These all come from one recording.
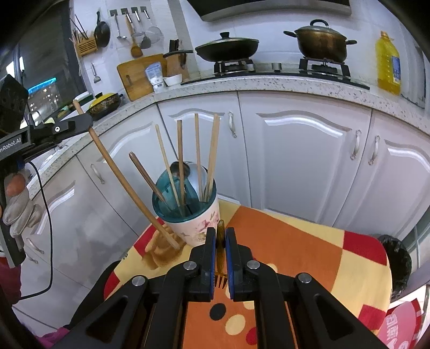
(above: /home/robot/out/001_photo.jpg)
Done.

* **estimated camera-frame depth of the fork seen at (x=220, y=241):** 12 centimetres.
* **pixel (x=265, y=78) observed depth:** 39 centimetres.
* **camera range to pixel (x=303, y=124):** 44 centimetres.
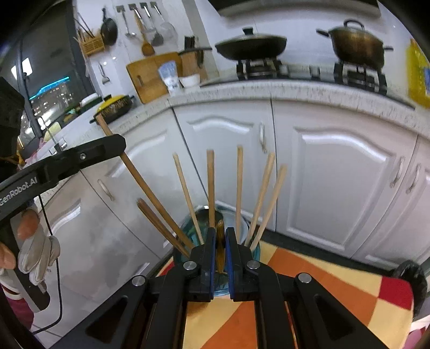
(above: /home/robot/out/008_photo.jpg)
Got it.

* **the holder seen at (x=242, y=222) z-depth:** 22 centimetres.
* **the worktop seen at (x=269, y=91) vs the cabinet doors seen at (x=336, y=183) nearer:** The worktop.
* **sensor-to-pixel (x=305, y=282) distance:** 6 centimetres.
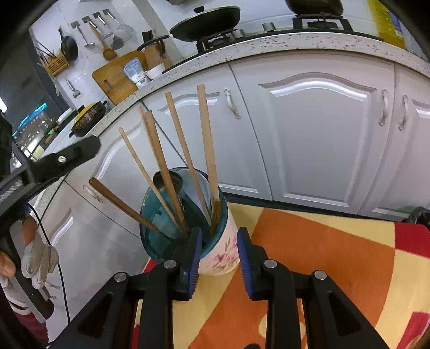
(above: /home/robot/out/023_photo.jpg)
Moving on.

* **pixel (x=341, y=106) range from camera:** 29 centimetres.
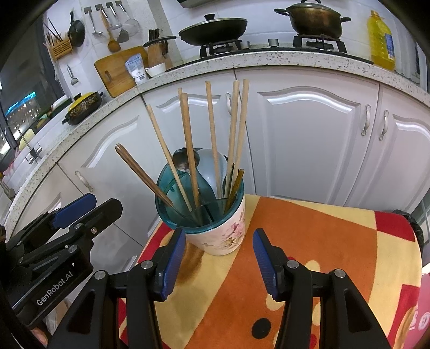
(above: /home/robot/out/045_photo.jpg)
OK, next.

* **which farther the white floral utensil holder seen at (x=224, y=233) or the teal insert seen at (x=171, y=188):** The teal insert.
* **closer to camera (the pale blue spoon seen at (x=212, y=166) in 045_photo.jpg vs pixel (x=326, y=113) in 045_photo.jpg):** The pale blue spoon seen at (x=212, y=166) in 045_photo.jpg.
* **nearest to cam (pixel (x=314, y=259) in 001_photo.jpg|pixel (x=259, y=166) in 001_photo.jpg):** Pixel (x=314, y=259) in 001_photo.jpg.
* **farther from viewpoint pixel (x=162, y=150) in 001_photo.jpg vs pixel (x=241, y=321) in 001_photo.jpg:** Pixel (x=162, y=150) in 001_photo.jpg.
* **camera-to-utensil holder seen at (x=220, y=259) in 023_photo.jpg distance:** 18 centimetres.
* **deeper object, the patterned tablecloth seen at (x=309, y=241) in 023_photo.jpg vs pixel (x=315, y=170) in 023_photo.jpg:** Pixel (x=315, y=170) in 023_photo.jpg.
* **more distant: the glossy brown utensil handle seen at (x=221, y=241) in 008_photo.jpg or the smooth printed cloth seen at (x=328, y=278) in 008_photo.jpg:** The smooth printed cloth.
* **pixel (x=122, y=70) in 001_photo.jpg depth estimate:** 68 centimetres.
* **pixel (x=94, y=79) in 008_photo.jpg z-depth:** 68 centimetres.
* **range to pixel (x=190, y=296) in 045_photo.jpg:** 23 centimetres.
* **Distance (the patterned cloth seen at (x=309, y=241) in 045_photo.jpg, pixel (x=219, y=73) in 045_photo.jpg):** 51 centimetres.
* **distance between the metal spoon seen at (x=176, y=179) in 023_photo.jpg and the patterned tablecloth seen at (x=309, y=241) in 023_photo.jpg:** 22 centimetres.
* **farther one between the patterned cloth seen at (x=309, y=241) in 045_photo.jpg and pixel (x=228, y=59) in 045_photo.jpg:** Pixel (x=228, y=59) in 045_photo.jpg.
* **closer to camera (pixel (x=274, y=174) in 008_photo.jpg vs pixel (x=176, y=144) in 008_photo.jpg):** Pixel (x=274, y=174) in 008_photo.jpg.
